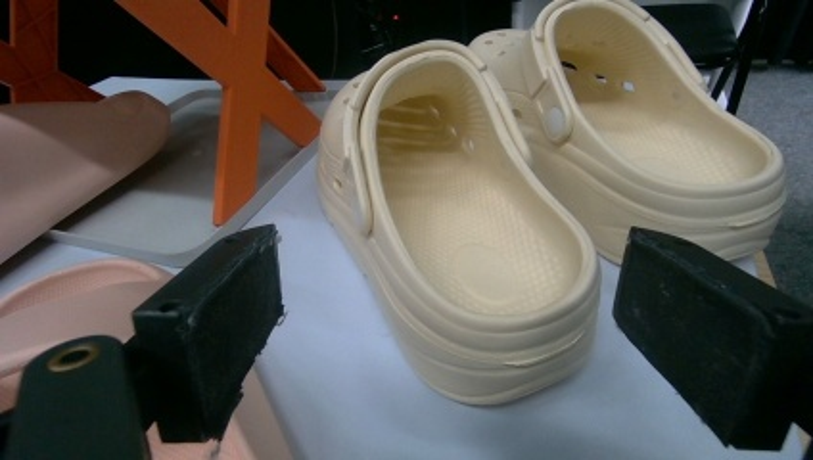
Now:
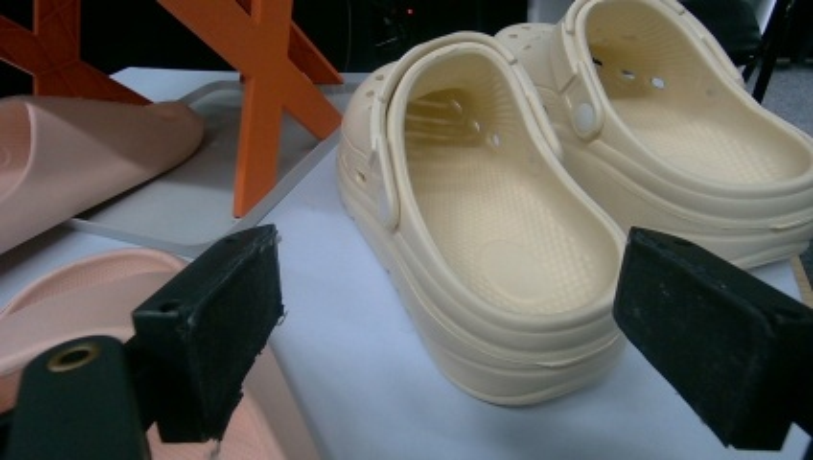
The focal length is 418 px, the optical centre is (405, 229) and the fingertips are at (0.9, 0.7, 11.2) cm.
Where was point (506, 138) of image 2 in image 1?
[479, 143]
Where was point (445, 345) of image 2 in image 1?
[418, 348]
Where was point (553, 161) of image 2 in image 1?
[521, 165]
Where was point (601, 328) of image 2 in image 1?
[565, 327]
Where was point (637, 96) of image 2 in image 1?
[610, 100]
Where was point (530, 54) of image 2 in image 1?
[504, 60]
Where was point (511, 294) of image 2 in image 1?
[481, 295]
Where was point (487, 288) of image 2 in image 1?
[459, 291]
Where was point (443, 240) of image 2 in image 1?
[418, 244]
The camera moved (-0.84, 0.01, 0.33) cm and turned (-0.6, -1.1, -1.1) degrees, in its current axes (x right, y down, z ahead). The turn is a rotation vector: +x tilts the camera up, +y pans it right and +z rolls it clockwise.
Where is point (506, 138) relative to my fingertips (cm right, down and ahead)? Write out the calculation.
Match in image 1: (479, 143)
Lens distortion: small
Corrected for the turn = (479, 143) rotated by (0.6, 1.1, 1.1) degrees = (489, 140)
Parallax in x = 489 - 506 = -17 px
Pixels from centre = 489 - 405 = 84 px
Depth = (focal length * move right - pixels from centre * move ahead) / parallax = (418 * (-0.84) - 84 * 0.33) / (-17) = (-351.12 - 27.72) / (-17) = -378.84 / (-17) = 22.3 cm
Right of the camera = (x - centre x) * depth / focal length = (506 - 405) * 22.3 / 418 = 5.4 cm
Down from the camera = (y - centre y) * depth / focal length = (138 - 229) * 22.3 / 418 = -4.9 cm
Offset = (right, down, depth) - fingertips = (5.4, -4.9, 22.3) - (0.9, 0.7, 11.2) = (4.5, -5.6, 11.1) cm
Would closing now pinch that exact spot? no
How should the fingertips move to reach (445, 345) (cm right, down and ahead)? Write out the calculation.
Match in image 1: (418, 348)
Lens distortion: small
Corrected for the turn = (418, 348) rotated by (0.6, 1.1, 1.1) degrees = (424, 344)
Parallax in x = 424 - 445 = -21 px
Pixels from centre = 424 - 405 = 19 px
Depth = (focal length * move right - pixels from centre * move ahead) / parallax = (418 * (-0.84) - 19 * 0.33) / (-21) = (-351.12 - 6.27) / (-21) = -357.39 / (-21) = 17.0 cm
Right of the camera = (x - centre x) * depth / focal length = (445 - 405) * 17.0 / 418 = 1.6 cm
Down from the camera = (y - centre y) * depth / focal length = (345 - 229) * 17.0 / 418 = 4.7 cm
Offset = (right, down, depth) - fingertips = (1.6, 4.7, 17.0) - (0.9, 0.7, 11.2) = (0.7, 4.0, 5.8) cm
Would closing now pinch that exact spot? no
